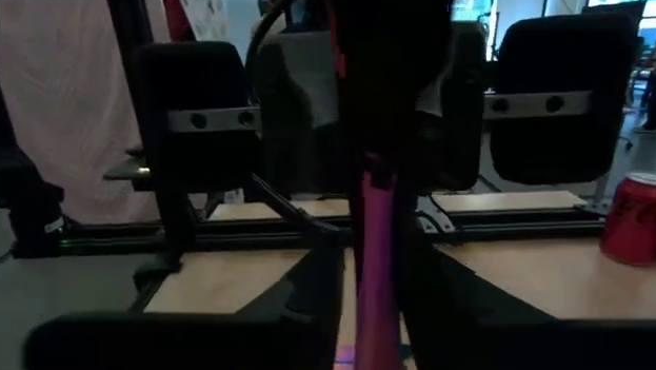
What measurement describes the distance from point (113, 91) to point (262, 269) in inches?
65.95

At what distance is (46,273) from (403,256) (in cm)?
61.8

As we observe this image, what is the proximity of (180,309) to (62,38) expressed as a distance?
1.797 metres

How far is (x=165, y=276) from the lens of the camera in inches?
19.13

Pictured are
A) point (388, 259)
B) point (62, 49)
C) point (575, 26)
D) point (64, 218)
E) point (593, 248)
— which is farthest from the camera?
point (62, 49)

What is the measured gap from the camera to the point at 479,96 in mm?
117

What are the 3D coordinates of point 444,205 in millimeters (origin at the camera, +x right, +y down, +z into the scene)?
(220, 38, 639)

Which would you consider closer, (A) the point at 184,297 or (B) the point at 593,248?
(A) the point at 184,297

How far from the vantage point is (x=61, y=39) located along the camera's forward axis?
5.274 feet

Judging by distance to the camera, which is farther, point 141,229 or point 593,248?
point 141,229

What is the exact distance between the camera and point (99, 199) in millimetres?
1865

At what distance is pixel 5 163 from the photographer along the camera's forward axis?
491 millimetres

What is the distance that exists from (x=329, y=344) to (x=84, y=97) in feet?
6.910

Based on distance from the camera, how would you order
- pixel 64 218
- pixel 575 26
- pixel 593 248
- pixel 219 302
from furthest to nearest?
pixel 64 218
pixel 593 248
pixel 219 302
pixel 575 26

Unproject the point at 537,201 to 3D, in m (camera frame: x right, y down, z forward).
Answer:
(0.395, 0.032, 0.635)

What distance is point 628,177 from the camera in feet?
1.482

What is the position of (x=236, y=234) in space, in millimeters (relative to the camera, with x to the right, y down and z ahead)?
(-149, 81, 558)

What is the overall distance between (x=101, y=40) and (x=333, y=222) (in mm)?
1683

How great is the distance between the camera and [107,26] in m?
1.599

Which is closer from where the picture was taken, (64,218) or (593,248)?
(593,248)

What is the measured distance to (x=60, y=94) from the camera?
1701 millimetres

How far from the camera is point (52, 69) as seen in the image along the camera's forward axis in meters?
1.655

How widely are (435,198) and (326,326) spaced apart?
2.108 feet
